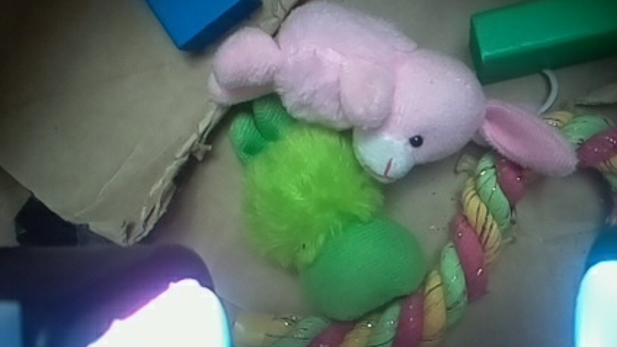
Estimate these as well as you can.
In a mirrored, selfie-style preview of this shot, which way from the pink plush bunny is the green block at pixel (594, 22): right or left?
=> Left
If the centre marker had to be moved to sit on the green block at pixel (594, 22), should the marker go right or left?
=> Right
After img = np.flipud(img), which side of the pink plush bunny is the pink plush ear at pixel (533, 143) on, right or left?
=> Right
